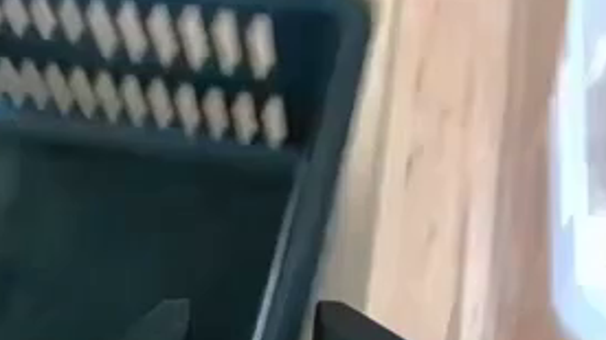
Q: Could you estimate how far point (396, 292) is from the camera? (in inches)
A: 11.9 in
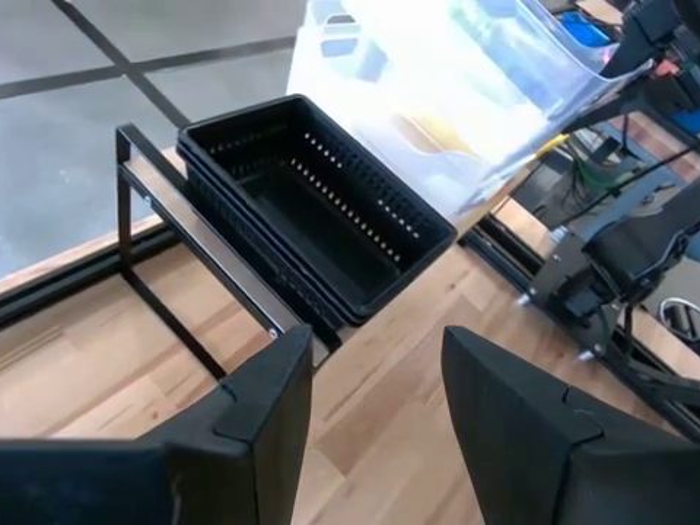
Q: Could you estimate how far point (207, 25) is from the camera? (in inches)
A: 99.0 in
